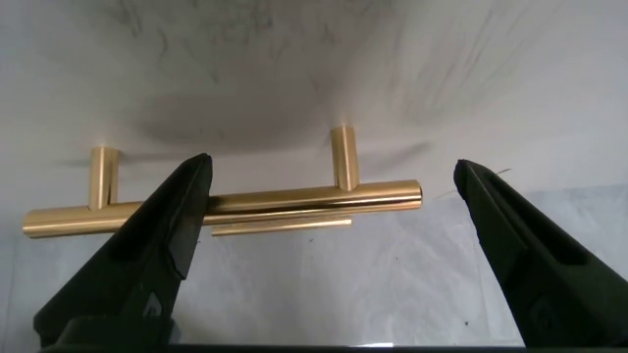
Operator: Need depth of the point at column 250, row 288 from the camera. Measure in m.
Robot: 0.514m, roughly.
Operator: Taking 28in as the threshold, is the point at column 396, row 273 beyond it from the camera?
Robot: No
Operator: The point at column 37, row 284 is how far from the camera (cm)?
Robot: The point at column 37, row 284 sits about 49.9cm away.
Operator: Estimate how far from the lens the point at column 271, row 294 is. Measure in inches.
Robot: Estimated at 20.2in.
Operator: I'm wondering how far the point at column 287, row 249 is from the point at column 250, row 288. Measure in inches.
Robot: Roughly 3.4in in a straight line.
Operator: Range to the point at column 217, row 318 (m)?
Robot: Looks like 0.507m.
